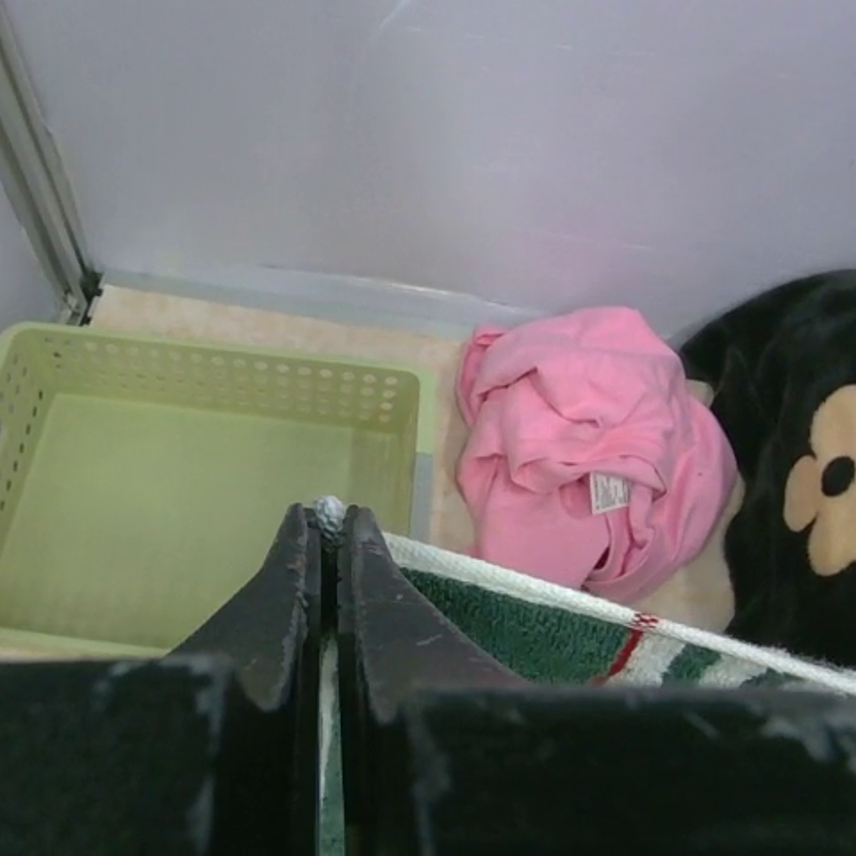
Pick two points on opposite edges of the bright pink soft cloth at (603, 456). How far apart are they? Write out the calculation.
True size ≈ 19.5 cm
Edge pixels: (459, 482), (722, 435)
Apparent size = √((722 − 459)² + (482 − 435)²) = 267 px
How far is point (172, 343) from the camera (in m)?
0.54
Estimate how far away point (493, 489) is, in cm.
53.6
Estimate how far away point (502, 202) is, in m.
0.55
